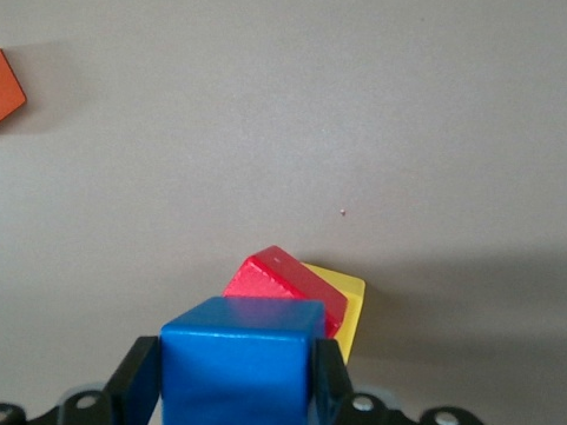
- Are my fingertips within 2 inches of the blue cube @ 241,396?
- yes
